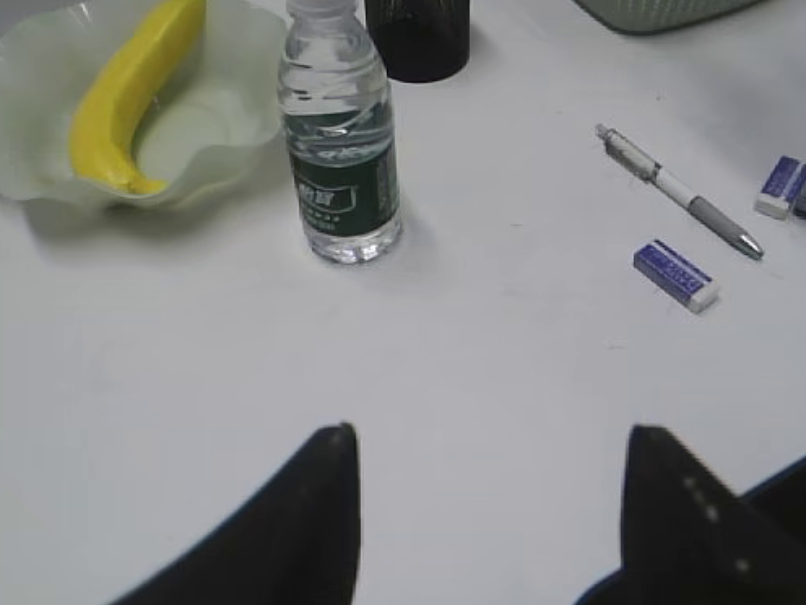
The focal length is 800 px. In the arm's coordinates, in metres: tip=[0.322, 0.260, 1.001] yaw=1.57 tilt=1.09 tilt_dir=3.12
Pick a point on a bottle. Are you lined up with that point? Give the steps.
Bottle: at (335, 98)
Spot straight below the gripper: below the image
Offset right in the image ~ -0.066 m
Offset up in the image ~ 0.271 m
Image right, in the arm's axes = (cos(yaw), sin(yaw)) = (cos(1.57), sin(1.57)) = (0.001, 1.000)
Image up, in the arm's axes = (-sin(yaw), cos(yaw)) = (-1.000, 0.001)
Move = offset right * image right + offset up * image up = -0.066 * (0.001, 1.000) + 0.271 * (-1.000, 0.001) = (-0.271, -0.066) m
New position = tip + move = (0.322, 0.260) + (-0.271, -0.066) = (0.051, 0.194) m
Length of the move = sqrt((-0.271)**2 + (-0.066)**2) = 0.279 m
Lined up (within 0.02 m)? 0.279 >= 0.02, so no
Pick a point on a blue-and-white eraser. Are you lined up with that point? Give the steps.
Blue-and-white eraser: at (657, 261)
Spot straight below the gripper: below the image
Offset right in the image ~ 0.114 m
Offset up in the image ~ 0.260 m
Image right, in the arm's axes = (cos(yaw), sin(yaw)) = (cos(1.57), sin(1.57)) = (0.001, 1.000)
Image up, in the arm's axes = (-sin(yaw), cos(yaw)) = (-1.000, 0.001)
Move = offset right * image right + offset up * image up = 0.114 * (0.001, 1.000) + 0.260 * (-1.000, 0.001) = (-0.260, 0.114) m
New position = tip + move = (0.322, 0.260) + (-0.260, 0.114) = (0.062, 0.374) m
Length of the move = sqrt((-0.260)**2 + 0.114**2) = 0.284 m
Lined up (within 0.02 m)? 0.284 >= 0.02, so no
